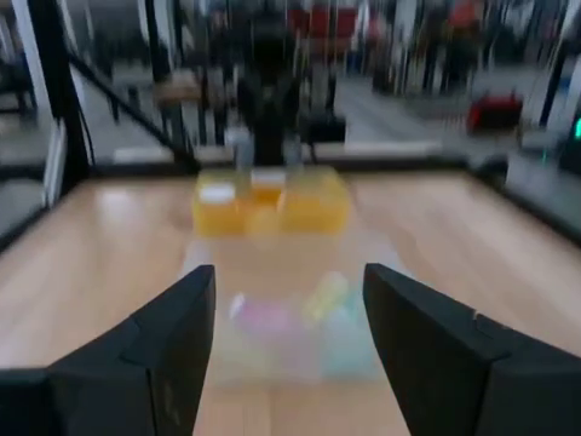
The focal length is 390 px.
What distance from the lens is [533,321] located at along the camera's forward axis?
377mm

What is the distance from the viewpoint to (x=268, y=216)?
1.657ft

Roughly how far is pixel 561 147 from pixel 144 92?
142.57 inches

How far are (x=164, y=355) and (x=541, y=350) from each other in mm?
61

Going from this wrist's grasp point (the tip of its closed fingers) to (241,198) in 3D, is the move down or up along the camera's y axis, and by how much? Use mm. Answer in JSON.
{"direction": "up", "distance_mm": 45}

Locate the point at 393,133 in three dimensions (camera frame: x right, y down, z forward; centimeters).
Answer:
(94.9, -77.8, 373.0)

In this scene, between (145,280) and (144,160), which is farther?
(144,160)

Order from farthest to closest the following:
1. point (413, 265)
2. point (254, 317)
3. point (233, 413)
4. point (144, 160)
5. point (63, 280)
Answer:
point (144, 160) > point (413, 265) > point (63, 280) > point (254, 317) > point (233, 413)

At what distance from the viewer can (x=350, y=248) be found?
0.491m

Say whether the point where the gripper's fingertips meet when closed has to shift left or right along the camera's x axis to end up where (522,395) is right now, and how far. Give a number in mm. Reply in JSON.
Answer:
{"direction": "right", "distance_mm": 30}

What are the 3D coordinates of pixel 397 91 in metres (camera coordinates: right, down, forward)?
(1.254, -1.493, 4.757)

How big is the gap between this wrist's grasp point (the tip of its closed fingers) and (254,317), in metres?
0.269

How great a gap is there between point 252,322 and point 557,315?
287 millimetres

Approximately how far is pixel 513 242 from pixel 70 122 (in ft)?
2.299

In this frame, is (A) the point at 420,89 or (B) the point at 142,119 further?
(A) the point at 420,89

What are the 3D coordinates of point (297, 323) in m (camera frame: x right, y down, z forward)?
(0.005, 0.096, 0.359)

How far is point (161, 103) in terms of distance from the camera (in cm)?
177.1

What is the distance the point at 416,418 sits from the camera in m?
0.085

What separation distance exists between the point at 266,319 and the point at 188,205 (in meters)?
0.290

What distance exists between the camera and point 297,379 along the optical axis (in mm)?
303

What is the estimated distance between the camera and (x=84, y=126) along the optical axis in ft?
2.195

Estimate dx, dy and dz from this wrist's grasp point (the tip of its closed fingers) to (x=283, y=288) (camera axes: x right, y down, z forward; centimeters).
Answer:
(-1.0, 5.4, 30.0)

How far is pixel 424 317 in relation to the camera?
0.081m

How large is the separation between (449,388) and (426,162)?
2.446ft

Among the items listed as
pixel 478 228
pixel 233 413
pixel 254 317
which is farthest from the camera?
pixel 478 228

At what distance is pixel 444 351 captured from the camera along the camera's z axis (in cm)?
7.4
